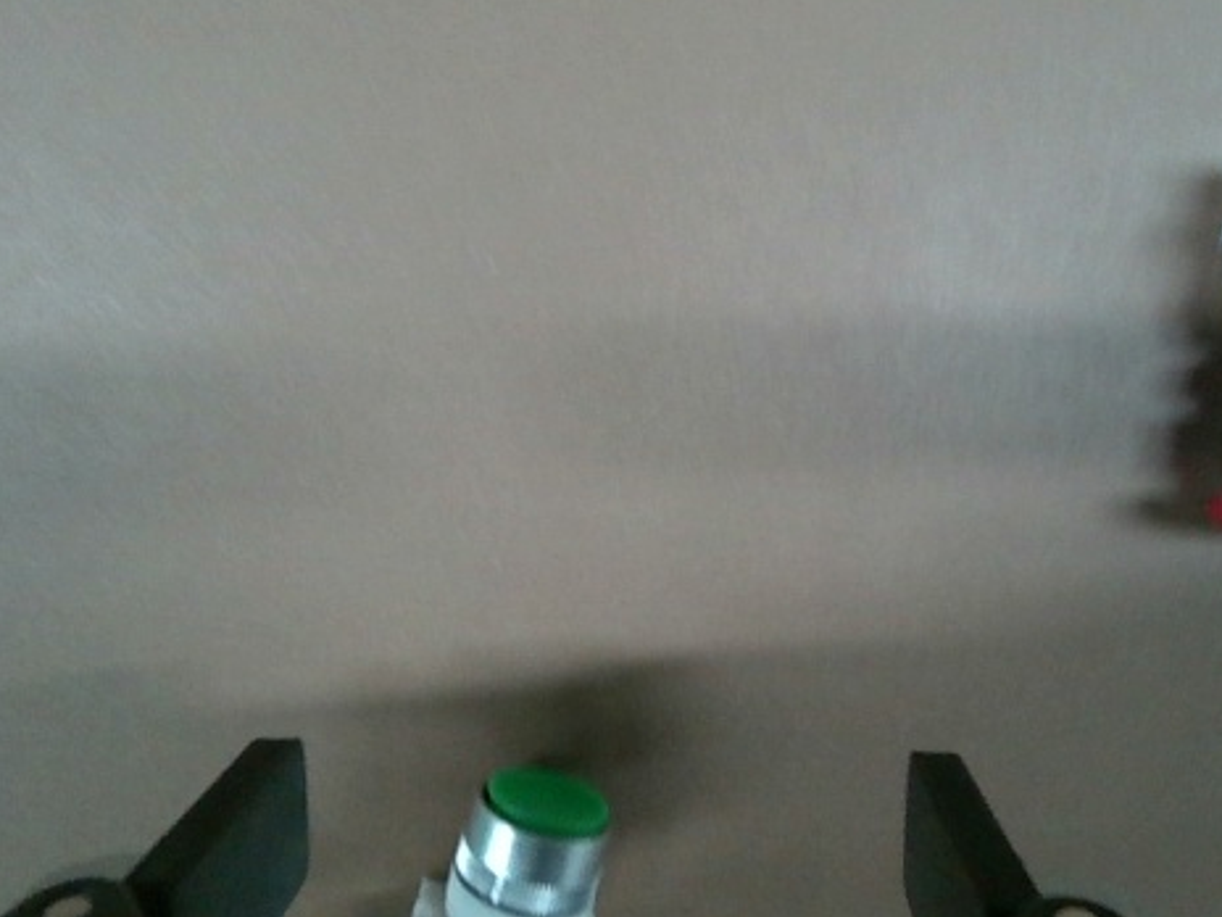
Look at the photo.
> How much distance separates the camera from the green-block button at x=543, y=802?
~19.0 centimeters
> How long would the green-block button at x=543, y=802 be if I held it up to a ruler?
~2.4 centimeters
